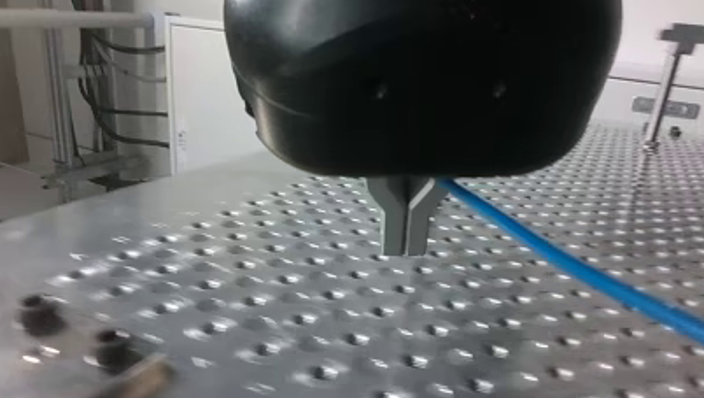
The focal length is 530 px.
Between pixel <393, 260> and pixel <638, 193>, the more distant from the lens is pixel <638, 193>.
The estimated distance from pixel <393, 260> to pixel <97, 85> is one hundred ninety-four centimetres.
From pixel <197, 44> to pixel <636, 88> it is one hundred fourteen centimetres.
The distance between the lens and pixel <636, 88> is one hundred eight centimetres.
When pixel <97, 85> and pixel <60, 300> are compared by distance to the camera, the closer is pixel <60, 300>.
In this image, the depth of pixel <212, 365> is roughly fifteen centimetres.
